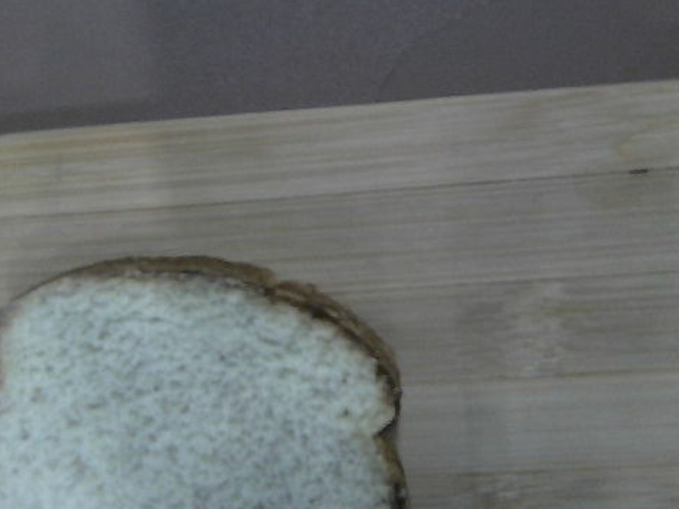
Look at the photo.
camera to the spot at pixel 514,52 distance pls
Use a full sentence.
Measured from the camera, the spot at pixel 514,52 is 15.5 centimetres away.
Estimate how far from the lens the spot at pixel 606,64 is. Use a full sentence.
Relative to the camera, the spot at pixel 606,64 sits at a depth of 15.4 centimetres.
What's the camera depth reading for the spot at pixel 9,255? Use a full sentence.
The spot at pixel 9,255 sits 15.5 centimetres from the camera.
